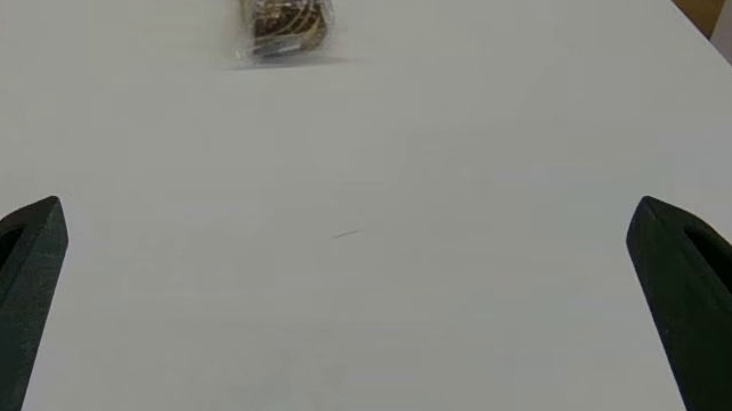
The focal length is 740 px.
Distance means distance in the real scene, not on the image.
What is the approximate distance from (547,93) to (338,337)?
8.57 inches

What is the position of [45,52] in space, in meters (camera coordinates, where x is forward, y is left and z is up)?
(0.440, 0.199, 0.095)

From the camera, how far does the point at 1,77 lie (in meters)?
0.415

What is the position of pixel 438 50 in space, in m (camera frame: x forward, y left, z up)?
(0.469, -0.043, 0.095)

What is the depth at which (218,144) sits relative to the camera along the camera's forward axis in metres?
0.384

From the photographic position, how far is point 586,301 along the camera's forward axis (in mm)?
327

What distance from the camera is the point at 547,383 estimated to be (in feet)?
0.962

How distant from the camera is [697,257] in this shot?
4.54 inches

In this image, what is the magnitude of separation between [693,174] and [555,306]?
128mm

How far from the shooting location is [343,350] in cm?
29.5

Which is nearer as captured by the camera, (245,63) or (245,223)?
(245,223)

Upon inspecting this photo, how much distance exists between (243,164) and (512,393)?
17.3 cm

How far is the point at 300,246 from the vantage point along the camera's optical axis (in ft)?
1.100

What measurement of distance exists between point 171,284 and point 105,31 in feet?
0.746

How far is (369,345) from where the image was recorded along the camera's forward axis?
29.8 cm

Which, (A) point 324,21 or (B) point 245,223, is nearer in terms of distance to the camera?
(B) point 245,223

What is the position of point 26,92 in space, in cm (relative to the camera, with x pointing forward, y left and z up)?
(40.8, 19.6, 6.5)

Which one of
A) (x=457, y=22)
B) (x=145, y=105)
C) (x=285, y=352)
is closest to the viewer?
(x=285, y=352)

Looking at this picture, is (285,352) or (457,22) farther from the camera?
(457,22)

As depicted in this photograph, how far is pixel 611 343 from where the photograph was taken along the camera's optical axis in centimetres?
31.2

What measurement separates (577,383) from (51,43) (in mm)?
363

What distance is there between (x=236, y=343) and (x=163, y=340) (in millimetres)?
30

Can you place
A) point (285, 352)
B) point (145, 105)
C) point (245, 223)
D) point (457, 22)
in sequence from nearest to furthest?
point (285, 352), point (245, 223), point (145, 105), point (457, 22)
